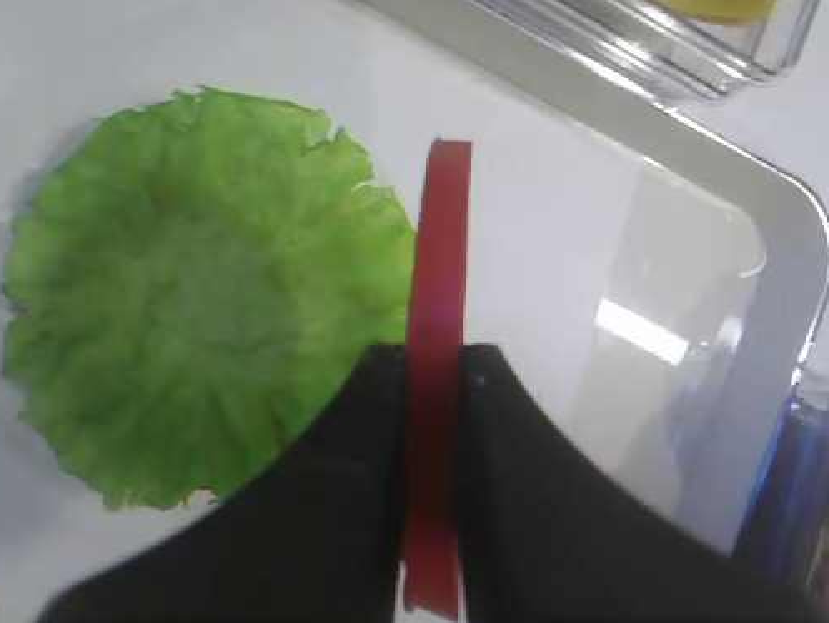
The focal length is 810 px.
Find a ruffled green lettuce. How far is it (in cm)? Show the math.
Position in the image: (210, 260)
Edges: (38, 430), (349, 139)
Size in pixels = sqrt((349 - 38)^2 + (430 - 139)^2) = 426 px
Real size: about 11.6 cm
Distance = focal length * real size / size in pixels = 810 * 11.6 / 426 = 22.1 cm
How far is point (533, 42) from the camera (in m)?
0.266
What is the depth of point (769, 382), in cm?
28.4
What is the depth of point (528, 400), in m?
0.099
